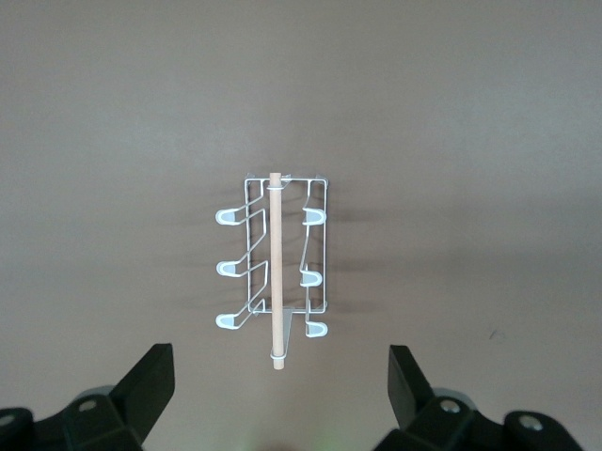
Q1. how far is the cup holder at column 311, row 279 from the spot at column 110, row 209 in real life
A rough figure will do. Reply in plain English.
A1. roughly 387 mm

Q2. If you measured from the camera, would the spot at column 94, row 398 or the cup holder at column 311, row 279 be closer? Reply in plain English.
A2. The spot at column 94, row 398 is nearer.

Q3. What depth would a depth sensor at the camera report for the spot at column 99, row 87? A rough figure will do. Reply in plain English.
A3. About 585 mm.

